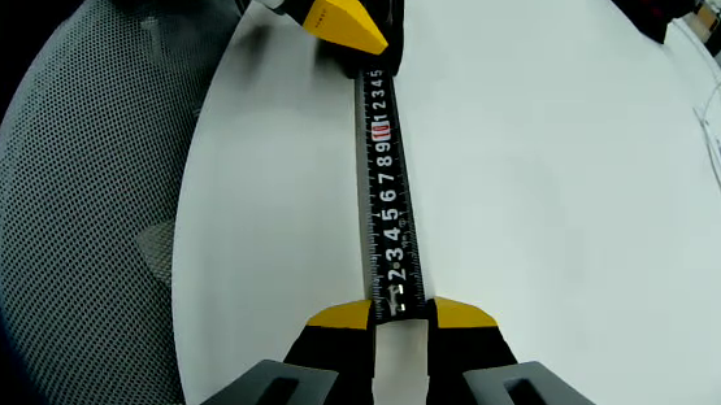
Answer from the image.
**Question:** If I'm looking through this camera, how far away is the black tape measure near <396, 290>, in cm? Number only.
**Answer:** 10.9

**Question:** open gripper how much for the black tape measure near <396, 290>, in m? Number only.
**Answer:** 0.022

